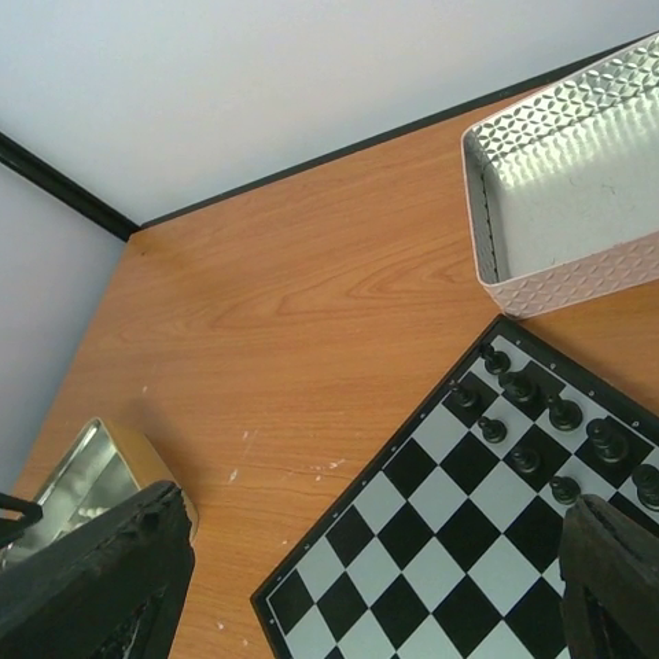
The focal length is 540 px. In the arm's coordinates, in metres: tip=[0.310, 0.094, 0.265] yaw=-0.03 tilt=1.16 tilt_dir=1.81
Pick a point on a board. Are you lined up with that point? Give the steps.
Board: pixel (430, 562)
Going straight down, the gripper lands at: (648, 624)
Gap right in the picture: about -0.115 m
Gap up in the picture: about 0.040 m
Picture right, in the arm's axes = (cos(yaw), sin(yaw)) = (cos(-0.03), sin(-0.03)) = (1.000, -0.030)
Picture up, in the arm's axes = (-sin(yaw), cos(yaw)) = (0.030, 1.000)
Move = gap right * picture right + gap up * picture up = -0.115 * (1.000, -0.030) + 0.040 * (0.030, 1.000) = (-0.114, 0.043) m
Target = tip + move = (0.310, 0.094) + (-0.114, 0.043) = (0.196, 0.137) m
Length of the move = sqrt((-0.114)^2 + 0.043^2) = 0.122 m
Lined up (within 0.02 m)? 0.122 >= 0.02, so no
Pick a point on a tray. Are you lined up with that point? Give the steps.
Tray: pixel (613, 181)
Going straight down, the gripper lands at: (648, 624)
Gap right in the picture: about 0.054 m (as if seen from straight overhead; perspective puts the point's pixel left of the landing spot)
Gap up in the picture: about 0.291 m
Picture right, in the arm's axes = (cos(yaw), sin(yaw)) = (cos(-0.03), sin(-0.03)) = (1.000, -0.030)
Picture up, in the arm's axes = (-sin(yaw), cos(yaw)) = (0.030, 1.000)
Move = gap right * picture right + gap up * picture up = 0.054 * (1.000, -0.030) + 0.291 * (0.030, 1.000) = (0.063, 0.289) m
Target = tip + move = (0.310, 0.094) + (0.063, 0.289) = (0.373, 0.383) m
Length of the move = sqrt(0.063^2 + 0.289^2) = 0.296 m
Lined up (within 0.02 m)? 0.296 >= 0.02, so no
